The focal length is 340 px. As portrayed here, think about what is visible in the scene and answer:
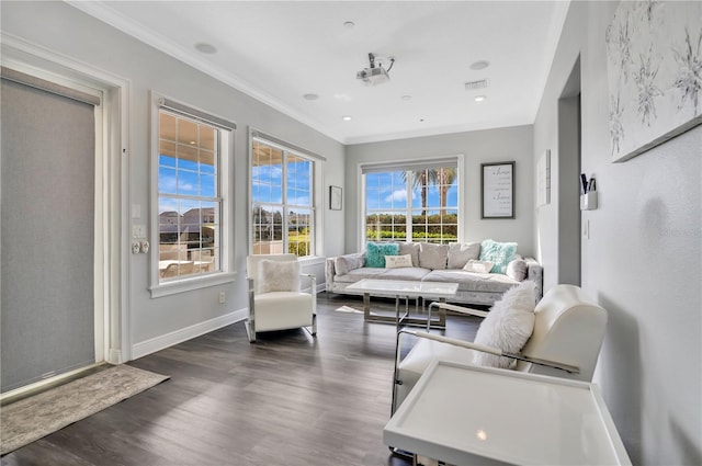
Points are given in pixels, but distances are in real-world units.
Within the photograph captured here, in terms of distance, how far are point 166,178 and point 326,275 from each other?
2820mm

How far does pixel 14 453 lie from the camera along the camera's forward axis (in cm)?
175

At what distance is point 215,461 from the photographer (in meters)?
1.68

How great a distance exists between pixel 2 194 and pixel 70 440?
5.33 ft

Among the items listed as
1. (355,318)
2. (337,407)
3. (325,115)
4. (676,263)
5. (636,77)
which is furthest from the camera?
(325,115)

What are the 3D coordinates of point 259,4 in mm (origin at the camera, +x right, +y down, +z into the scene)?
(-701, -1745, 2637)

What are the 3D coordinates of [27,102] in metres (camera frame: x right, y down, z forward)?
(-2.22, -0.90, 2.37)

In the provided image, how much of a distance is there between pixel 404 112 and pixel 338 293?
2.94 metres

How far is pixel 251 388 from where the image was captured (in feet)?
7.94

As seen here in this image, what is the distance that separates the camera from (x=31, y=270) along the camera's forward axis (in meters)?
2.41

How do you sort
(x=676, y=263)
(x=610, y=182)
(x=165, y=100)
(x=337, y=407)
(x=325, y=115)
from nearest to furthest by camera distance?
(x=676, y=263) < (x=610, y=182) < (x=337, y=407) < (x=165, y=100) < (x=325, y=115)

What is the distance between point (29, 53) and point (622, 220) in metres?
3.56

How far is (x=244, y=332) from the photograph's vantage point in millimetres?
3625

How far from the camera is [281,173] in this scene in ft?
16.6

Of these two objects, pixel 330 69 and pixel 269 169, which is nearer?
pixel 330 69

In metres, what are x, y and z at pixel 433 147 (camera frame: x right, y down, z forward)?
(1.45, -1.50, 6.04)

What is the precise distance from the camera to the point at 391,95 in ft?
14.5

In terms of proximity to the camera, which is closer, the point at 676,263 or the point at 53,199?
the point at 676,263

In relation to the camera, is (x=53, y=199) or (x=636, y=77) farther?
(x=53, y=199)

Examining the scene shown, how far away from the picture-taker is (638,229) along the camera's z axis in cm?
125

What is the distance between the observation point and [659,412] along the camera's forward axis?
1.11 meters

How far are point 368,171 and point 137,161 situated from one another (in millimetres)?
4247

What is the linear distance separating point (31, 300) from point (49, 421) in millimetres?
890
